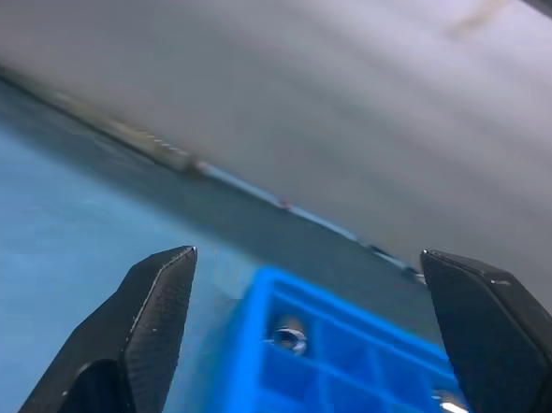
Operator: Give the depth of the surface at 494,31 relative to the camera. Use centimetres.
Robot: 51.6 cm
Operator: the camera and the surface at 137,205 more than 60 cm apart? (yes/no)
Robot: no
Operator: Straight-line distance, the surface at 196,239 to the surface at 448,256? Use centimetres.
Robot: 34.0 cm
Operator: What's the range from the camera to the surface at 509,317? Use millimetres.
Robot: 69 mm
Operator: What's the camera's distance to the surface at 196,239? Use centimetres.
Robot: 40.8 cm
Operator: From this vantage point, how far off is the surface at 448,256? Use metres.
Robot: 0.095 m
